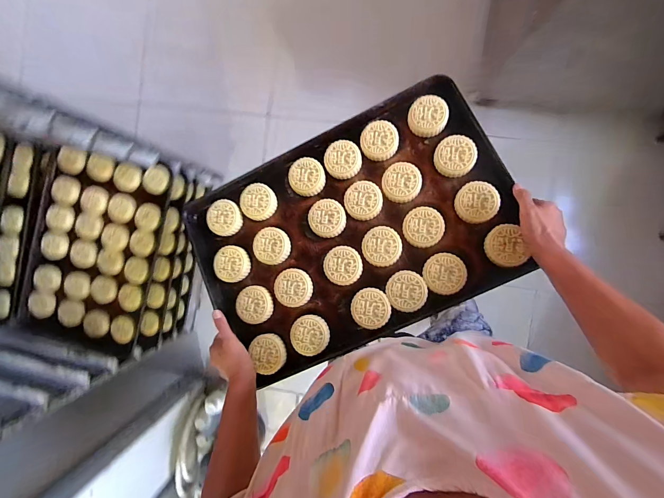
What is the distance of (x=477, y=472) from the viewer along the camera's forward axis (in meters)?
0.218

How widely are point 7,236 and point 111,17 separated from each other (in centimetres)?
115.3

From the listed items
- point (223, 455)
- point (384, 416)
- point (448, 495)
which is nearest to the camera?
point (448, 495)

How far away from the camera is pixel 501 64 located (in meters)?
1.284

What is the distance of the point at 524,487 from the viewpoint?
0.199 m

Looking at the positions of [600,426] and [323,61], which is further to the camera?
[323,61]

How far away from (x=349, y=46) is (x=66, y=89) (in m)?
1.359

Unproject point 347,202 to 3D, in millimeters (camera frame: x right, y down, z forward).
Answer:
(29, -89, 608)

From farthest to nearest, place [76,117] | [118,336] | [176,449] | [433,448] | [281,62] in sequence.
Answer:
[281,62]
[176,449]
[118,336]
[76,117]
[433,448]

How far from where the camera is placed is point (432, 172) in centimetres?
60.6

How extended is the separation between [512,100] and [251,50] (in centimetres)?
114.2

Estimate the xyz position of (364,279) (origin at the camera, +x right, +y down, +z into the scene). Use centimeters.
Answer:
(6.1, 5.7, 59.8)

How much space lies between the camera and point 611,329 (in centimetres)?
39.0

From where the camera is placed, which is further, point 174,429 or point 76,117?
point 174,429

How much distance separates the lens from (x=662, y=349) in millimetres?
348

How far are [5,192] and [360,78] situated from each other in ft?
4.414

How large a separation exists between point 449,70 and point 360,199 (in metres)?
1.215

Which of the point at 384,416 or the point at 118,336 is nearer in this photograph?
the point at 384,416

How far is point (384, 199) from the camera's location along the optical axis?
621mm

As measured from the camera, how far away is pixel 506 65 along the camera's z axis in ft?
4.177

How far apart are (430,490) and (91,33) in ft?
6.996

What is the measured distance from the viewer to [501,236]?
544 millimetres

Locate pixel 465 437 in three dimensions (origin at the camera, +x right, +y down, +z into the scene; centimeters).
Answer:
(10.2, 14.4, 24.3)
